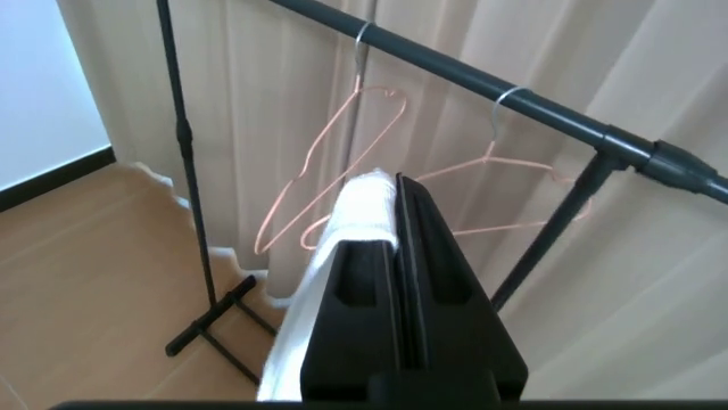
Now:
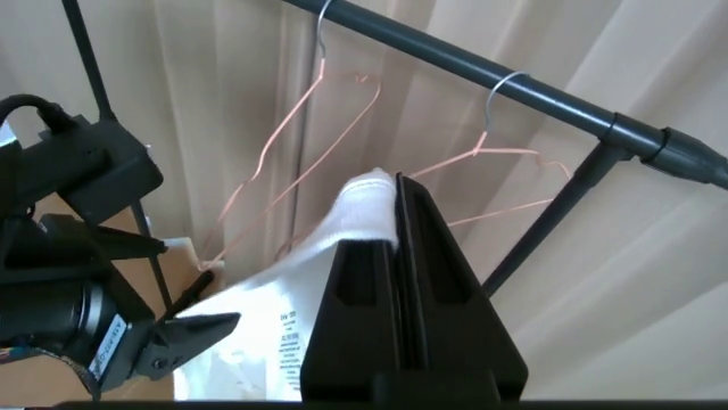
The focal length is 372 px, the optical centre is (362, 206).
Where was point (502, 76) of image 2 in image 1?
[505, 90]
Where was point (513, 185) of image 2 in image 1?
[542, 206]
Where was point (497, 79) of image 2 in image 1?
[501, 92]
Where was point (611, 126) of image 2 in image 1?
[604, 137]
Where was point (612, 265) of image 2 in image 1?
[647, 298]
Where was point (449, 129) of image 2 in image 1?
[480, 149]
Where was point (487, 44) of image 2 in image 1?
[517, 71]
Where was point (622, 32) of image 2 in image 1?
[648, 60]
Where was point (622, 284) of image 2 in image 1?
[660, 319]
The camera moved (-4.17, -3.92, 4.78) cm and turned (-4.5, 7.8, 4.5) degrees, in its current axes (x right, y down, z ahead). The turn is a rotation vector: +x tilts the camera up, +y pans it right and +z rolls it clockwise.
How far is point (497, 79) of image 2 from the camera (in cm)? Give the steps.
Same point in image 1: (501, 92)
Lens distortion: small
With the camera's turn undone = (501, 92) rotated by (4.5, -7.8, -4.5) degrees = (439, 56)
Shift in x = 439 − 497 = -58 px
Pixels from centre = 439 − 362 = 77 px
Depth = (focal length × move right − pixels from centre × move ahead) ÷ shift = (372 × (-4.17) − 77 × 4.78) ÷ (-58) = (-1551.24 − 368.06) ÷ (-58) = -1919.3 ÷ (-58) = 33.1 cm
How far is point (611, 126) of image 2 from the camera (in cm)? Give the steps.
Same point in image 1: (604, 137)
Lens distortion: small
With the camera's turn undone = (604, 137) rotated by (4.5, -7.8, -4.5) degrees = (534, 97)
Shift in x = 534 − 611 = -77 px
Pixels from centre = 534 − 362 = 172 px
Depth = (focal length × move right − pixels from centre × move ahead) ÷ shift = (372 × (-4.17) − 172 × 4.78) ÷ (-77) = (-1551.24 − 822.16) ÷ (-77) = -2373.4 ÷ (-77) = 30.8 cm
